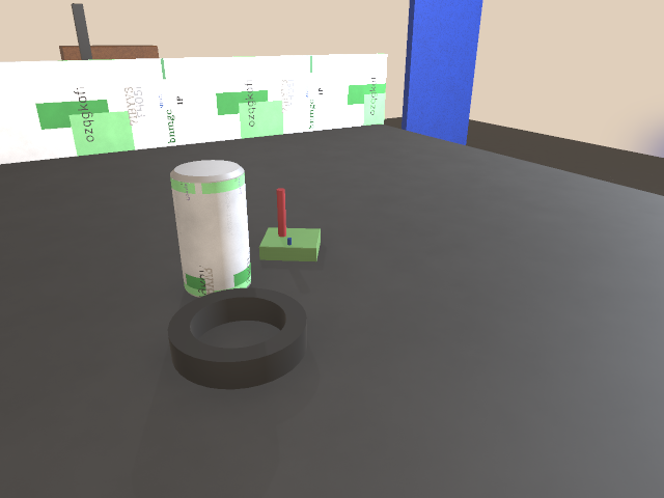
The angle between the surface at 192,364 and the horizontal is 90°.
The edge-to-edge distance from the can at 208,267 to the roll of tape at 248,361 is 0.9 inches.
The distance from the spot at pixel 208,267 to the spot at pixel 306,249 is 5.0 inches.
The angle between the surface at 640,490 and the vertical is 90°.
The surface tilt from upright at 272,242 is 89°.
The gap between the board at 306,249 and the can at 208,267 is 1.5 inches.
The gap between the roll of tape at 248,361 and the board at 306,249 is 4.3 inches.
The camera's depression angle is 24°.
